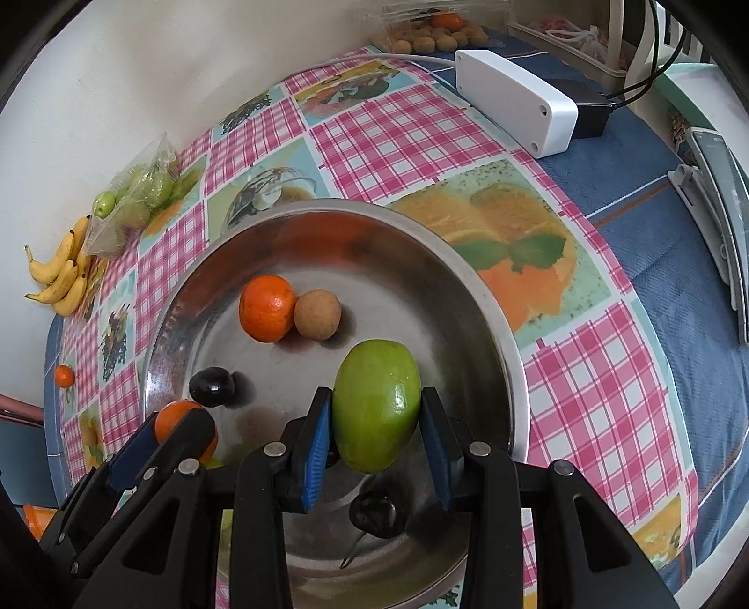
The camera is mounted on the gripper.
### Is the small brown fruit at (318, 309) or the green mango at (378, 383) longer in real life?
The green mango

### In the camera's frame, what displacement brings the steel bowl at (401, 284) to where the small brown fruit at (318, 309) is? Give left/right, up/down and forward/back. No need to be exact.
4 cm to the left, 1 cm down, 0 cm back

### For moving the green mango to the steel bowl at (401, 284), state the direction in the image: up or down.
Up

